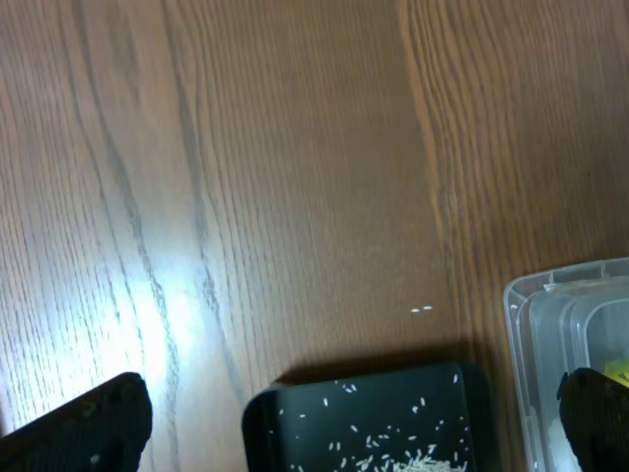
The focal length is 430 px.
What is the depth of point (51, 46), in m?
0.354
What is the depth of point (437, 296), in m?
0.366
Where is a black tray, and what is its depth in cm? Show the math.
Pixel: (373, 402)
Edges: (243, 421), (493, 421)
Size in pixels = 493 − 243 = 250 px
True size ≈ 20.8 cm
Depth = focal length × true size / size in pixels = 430 × 20.8 / 250 = 35.8 cm
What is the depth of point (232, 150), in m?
0.360
